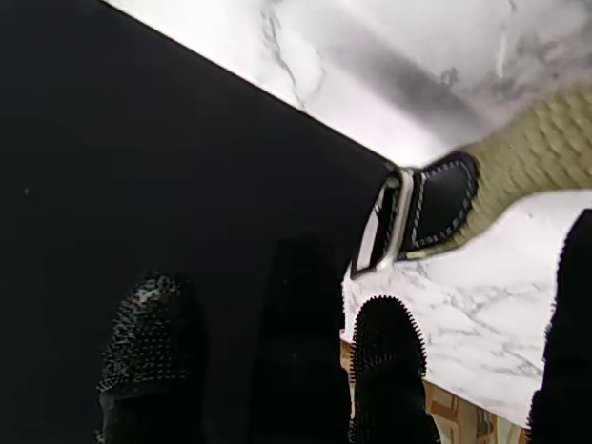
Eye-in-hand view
The photo places point (512, 226) at a depth of twenty centimetres.
Looking through the camera, point (49, 151) is about seventeen centimetres away.
The photo places the black storage box at (40, 217) at a depth of seventeen centimetres.
Seen from the camera, point (461, 283) lies at a depth of twenty-eight centimetres.
